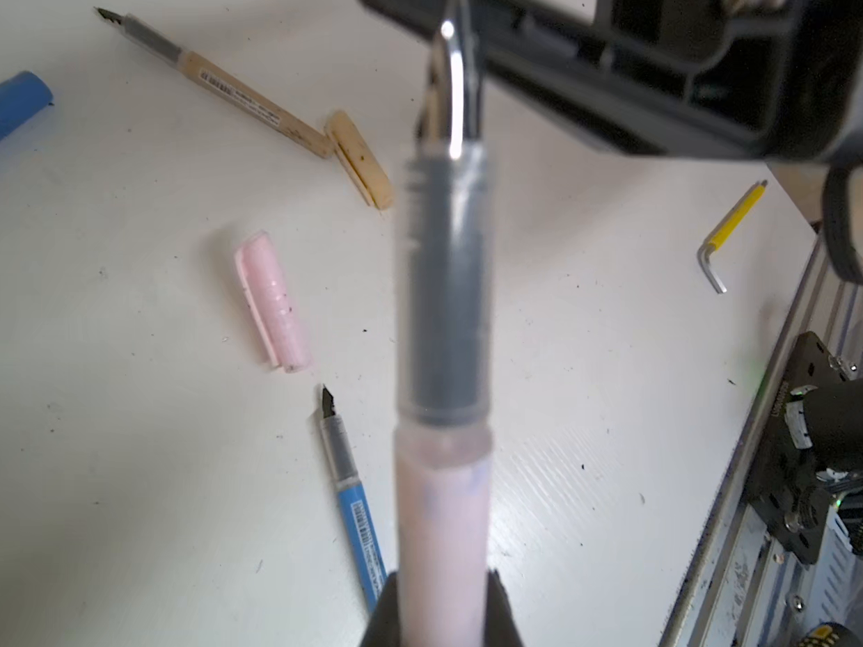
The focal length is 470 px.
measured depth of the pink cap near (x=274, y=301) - 21 cm.
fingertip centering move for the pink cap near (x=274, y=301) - Left 7 cm; up 0 cm.
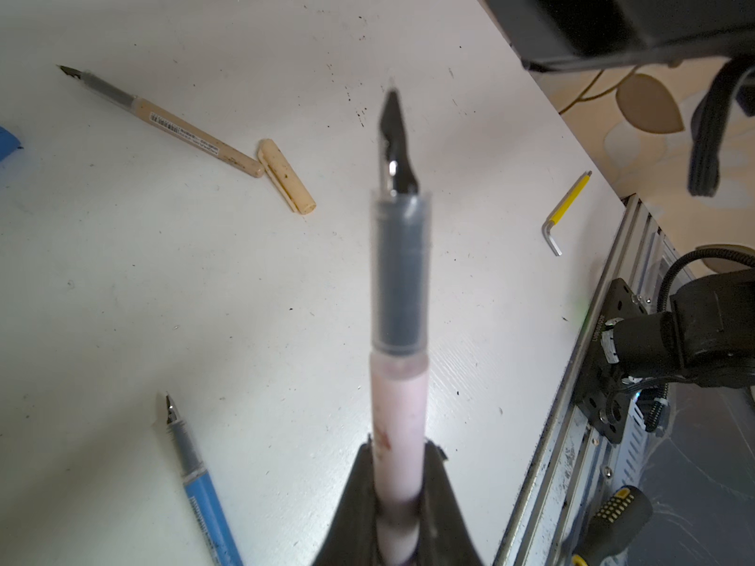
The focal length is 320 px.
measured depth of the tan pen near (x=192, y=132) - 21 cm.
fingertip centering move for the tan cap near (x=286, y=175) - Left 8 cm; up 5 cm.
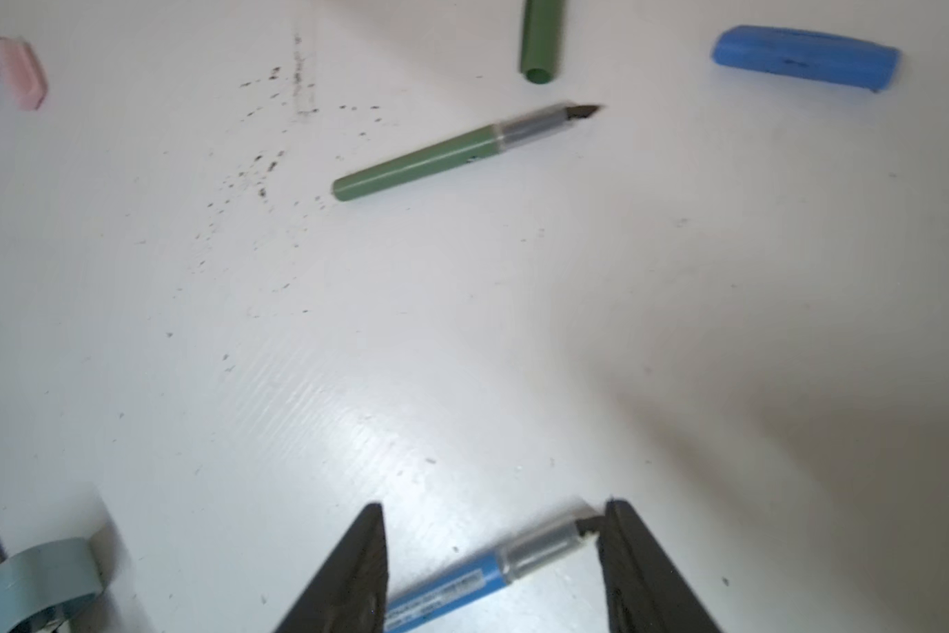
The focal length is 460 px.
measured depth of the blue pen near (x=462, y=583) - 17 cm.
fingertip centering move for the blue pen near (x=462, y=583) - Left 1 cm; down 8 cm.
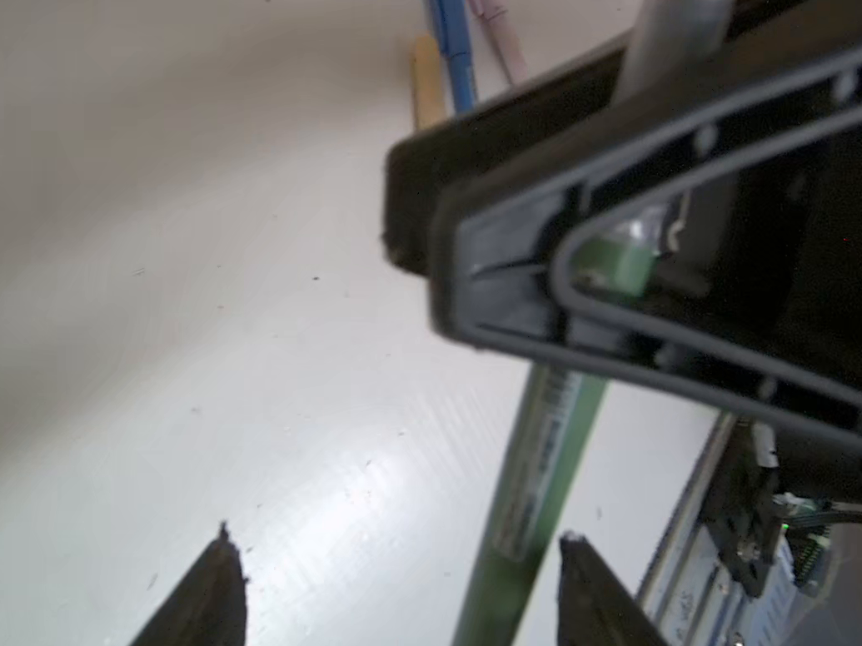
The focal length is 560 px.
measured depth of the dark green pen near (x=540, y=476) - 8 cm.
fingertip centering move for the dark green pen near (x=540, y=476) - Right 2 cm; up 2 cm.
